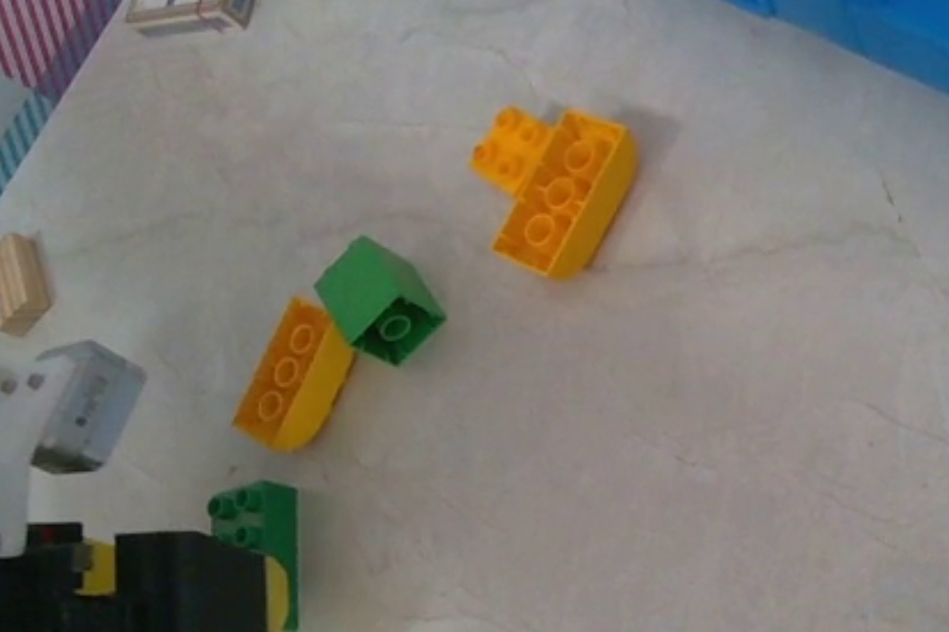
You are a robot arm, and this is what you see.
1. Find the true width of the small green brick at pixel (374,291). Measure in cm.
4.8
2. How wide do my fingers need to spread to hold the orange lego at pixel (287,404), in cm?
3.7
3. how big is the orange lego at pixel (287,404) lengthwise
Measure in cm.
6.1
